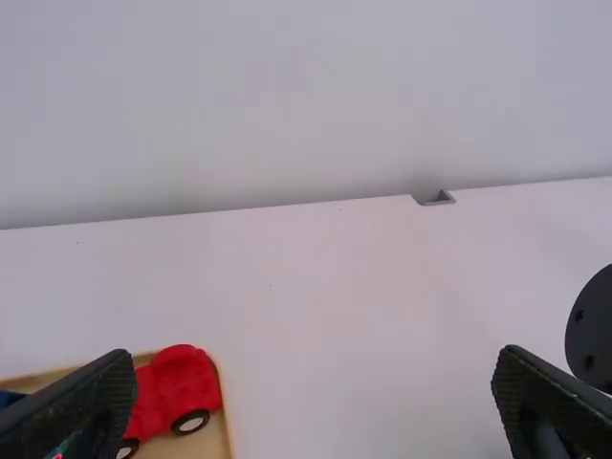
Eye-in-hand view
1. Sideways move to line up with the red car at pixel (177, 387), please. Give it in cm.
Left by 10.2 centimetres
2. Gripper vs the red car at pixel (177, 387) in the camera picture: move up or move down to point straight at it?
Down
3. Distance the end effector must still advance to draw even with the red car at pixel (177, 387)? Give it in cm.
12.6 centimetres
